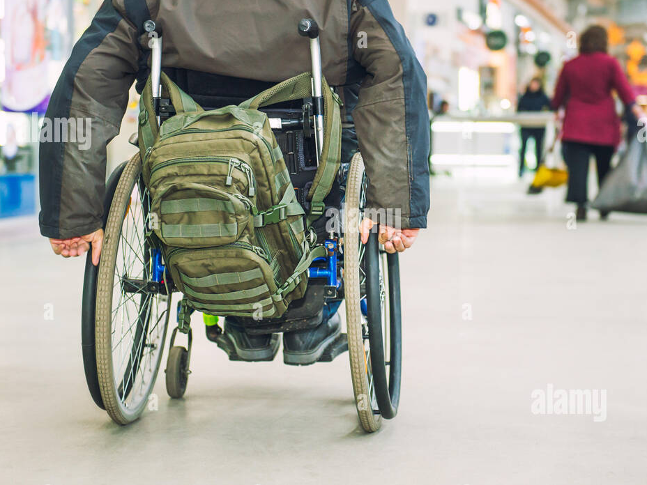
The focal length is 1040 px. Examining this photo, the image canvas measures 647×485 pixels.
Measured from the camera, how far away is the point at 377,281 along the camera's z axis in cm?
237

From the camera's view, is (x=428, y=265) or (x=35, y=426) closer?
(x=35, y=426)

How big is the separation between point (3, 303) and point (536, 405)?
260cm

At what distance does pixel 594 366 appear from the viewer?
3.38m

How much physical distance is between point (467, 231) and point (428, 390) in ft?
16.6

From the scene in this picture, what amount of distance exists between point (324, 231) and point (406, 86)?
17.2 inches

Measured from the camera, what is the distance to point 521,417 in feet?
9.06

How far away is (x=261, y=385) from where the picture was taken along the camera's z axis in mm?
3130

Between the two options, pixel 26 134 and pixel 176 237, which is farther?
pixel 26 134

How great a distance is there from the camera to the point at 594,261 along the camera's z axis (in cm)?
615

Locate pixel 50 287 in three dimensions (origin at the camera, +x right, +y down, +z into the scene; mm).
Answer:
(-1303, 215, 5032)

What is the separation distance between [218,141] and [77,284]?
306cm

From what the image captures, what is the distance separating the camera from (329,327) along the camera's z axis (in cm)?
273

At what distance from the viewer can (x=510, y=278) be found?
214 inches

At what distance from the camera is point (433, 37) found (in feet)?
56.1

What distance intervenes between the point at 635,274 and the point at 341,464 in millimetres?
3668

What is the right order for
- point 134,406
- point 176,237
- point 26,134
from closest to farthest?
point 176,237
point 134,406
point 26,134

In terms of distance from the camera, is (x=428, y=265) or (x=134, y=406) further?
(x=428, y=265)

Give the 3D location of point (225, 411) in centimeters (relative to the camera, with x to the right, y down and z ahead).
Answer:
(-26, 46, 282)

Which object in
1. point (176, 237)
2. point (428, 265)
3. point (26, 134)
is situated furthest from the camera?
point (26, 134)

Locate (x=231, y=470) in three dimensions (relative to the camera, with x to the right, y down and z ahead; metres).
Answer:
(-0.20, 0.50, 2.29)

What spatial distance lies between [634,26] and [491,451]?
41.1 m

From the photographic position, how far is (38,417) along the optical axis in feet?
9.05
